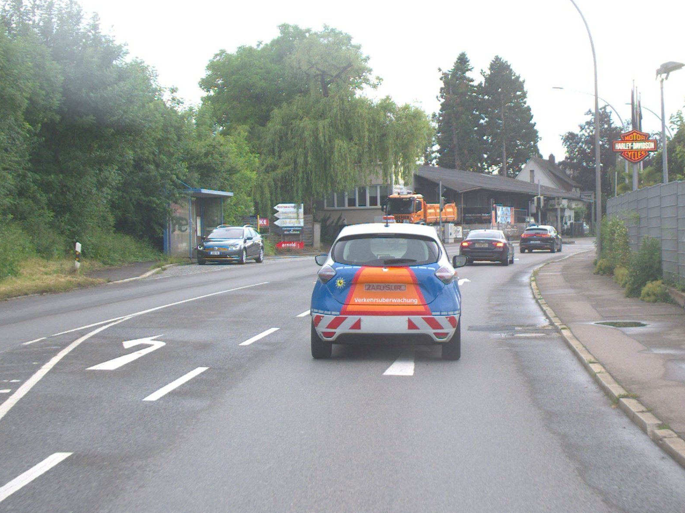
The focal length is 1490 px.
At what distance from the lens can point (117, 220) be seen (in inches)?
2266

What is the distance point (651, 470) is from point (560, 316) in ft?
47.6

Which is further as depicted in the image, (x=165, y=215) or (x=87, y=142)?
(x=165, y=215)

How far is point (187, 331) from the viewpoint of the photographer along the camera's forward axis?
20.7 m

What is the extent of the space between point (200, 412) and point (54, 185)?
36.5 metres

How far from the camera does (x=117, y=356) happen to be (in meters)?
17.0

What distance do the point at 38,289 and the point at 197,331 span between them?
11.5m

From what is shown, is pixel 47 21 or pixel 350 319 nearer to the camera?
pixel 350 319

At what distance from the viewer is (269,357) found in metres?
17.0

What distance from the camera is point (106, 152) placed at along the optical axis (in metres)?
50.8

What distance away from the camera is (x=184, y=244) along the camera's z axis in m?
60.7

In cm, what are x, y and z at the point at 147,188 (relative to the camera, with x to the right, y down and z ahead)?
(-772, -268, 5889)

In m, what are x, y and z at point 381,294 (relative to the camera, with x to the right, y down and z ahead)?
(0.41, 0.40, 15.86)

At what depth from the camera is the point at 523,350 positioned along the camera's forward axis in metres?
18.6

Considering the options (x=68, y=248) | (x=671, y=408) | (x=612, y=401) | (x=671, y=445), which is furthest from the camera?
(x=68, y=248)

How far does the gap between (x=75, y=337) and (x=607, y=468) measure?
1127 centimetres

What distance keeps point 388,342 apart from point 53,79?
31875 millimetres

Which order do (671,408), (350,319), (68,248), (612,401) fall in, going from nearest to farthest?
(671,408), (612,401), (350,319), (68,248)

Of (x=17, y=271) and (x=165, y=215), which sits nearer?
(x=17, y=271)

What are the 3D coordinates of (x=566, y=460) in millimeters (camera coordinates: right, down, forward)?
(1484, 1342, 9854)

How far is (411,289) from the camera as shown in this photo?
1585cm

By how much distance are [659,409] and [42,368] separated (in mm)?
6706

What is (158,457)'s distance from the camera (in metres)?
9.76
